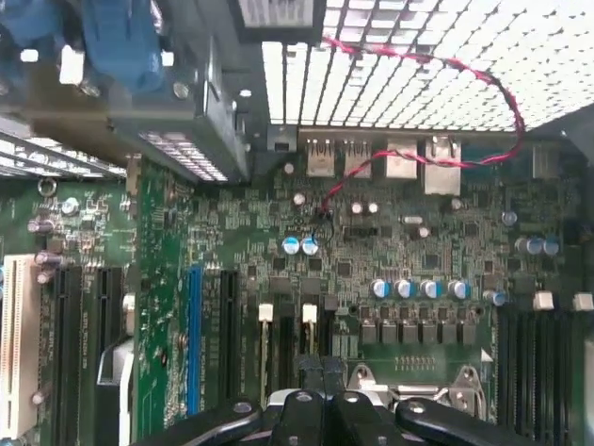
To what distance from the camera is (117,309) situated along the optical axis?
184 millimetres

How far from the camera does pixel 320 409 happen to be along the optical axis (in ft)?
0.349

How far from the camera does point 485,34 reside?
0.279 ft

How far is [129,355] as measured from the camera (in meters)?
0.126

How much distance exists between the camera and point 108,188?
0.629ft

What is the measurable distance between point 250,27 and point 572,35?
0.075m

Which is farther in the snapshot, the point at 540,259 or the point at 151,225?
the point at 540,259

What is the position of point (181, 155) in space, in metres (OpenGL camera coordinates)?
(-0.039, 0.023, -0.124)

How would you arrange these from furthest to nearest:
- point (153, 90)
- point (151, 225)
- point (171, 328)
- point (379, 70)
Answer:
point (171, 328) → point (151, 225) → point (379, 70) → point (153, 90)

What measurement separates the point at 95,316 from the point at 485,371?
203 millimetres

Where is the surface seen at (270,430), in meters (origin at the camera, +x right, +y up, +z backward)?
(-0.007, -0.055, -0.098)

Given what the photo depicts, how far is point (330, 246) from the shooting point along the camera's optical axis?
7.62 inches

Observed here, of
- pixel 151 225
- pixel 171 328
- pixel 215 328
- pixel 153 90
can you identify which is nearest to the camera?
pixel 153 90

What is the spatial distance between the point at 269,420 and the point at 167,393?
0.063 m

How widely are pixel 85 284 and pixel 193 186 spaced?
7.6 cm

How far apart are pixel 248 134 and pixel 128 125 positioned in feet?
0.265

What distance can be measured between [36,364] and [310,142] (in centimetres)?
17.4

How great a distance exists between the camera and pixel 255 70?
0.347ft

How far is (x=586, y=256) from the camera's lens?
19.6cm

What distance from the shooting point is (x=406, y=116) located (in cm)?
14.4

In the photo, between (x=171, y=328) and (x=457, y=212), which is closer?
(x=171, y=328)

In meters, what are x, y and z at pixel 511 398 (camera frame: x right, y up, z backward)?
(0.112, -0.092, -0.192)

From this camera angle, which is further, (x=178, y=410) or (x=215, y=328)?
(x=215, y=328)
